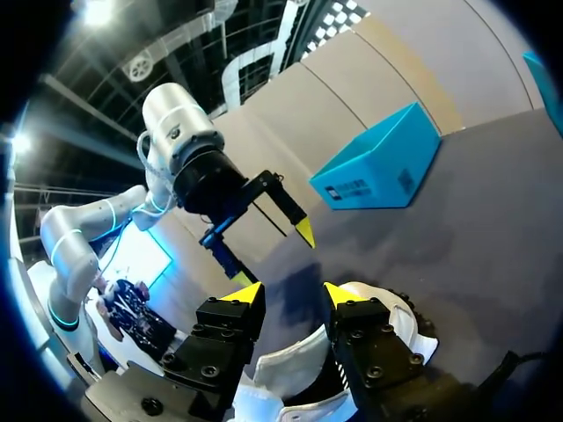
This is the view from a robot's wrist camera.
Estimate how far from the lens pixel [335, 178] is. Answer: About 19.2 inches
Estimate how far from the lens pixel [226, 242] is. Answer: About 68.0 inches
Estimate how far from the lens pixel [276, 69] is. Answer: About 188.7 inches
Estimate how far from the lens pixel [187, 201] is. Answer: About 6.0 inches
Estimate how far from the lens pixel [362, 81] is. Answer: About 59.3 inches
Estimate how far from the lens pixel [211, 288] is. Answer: About 69.0 inches
